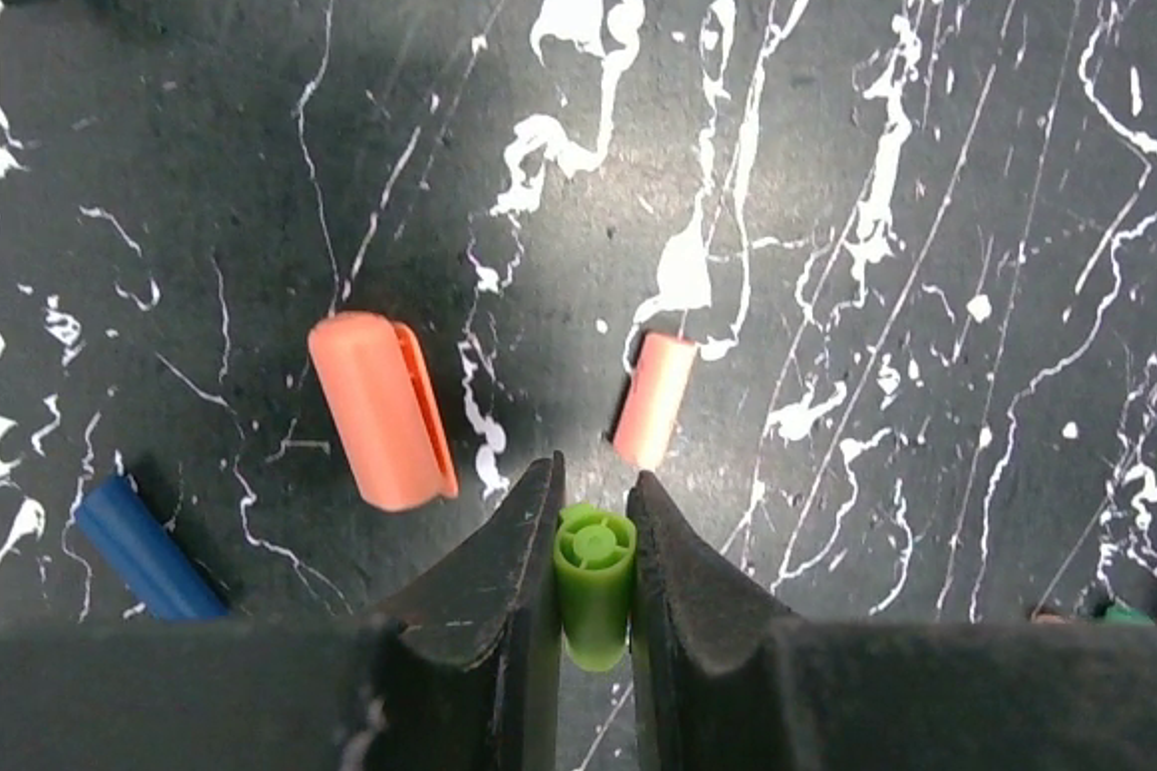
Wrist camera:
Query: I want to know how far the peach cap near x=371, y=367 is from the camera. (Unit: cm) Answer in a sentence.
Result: From where the picture was taken, the peach cap near x=371, y=367 is about 15.4 cm away.
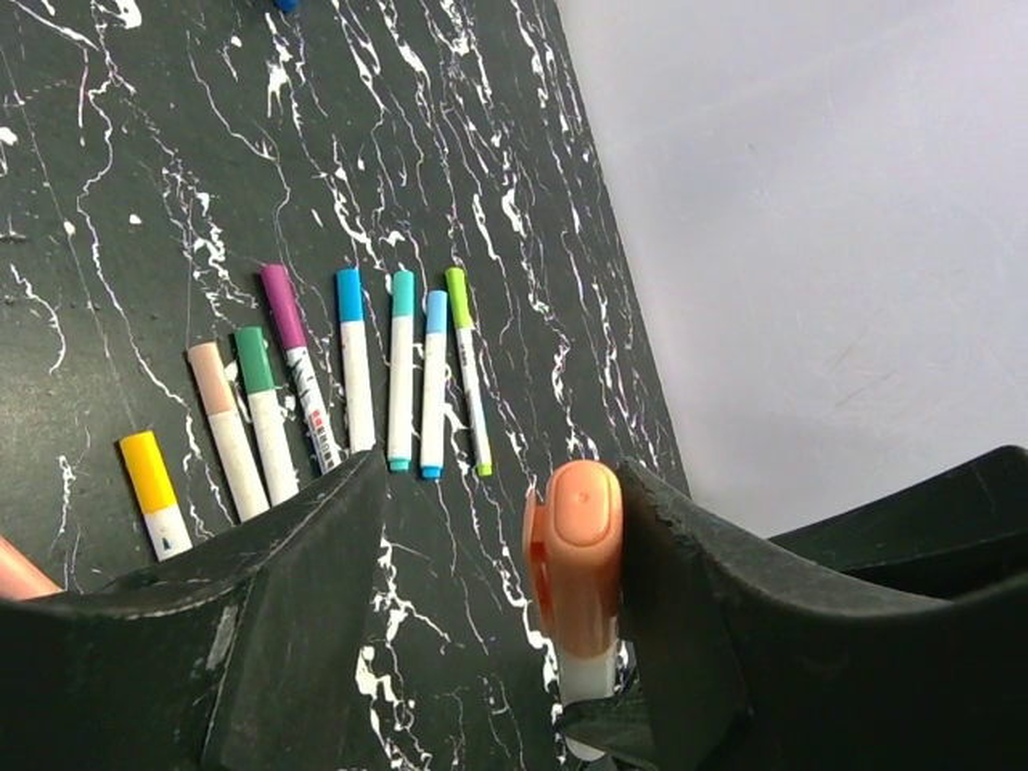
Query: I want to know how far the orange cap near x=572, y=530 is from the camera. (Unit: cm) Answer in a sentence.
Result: From where the picture was taken, the orange cap near x=572, y=530 is about 11.0 cm away.
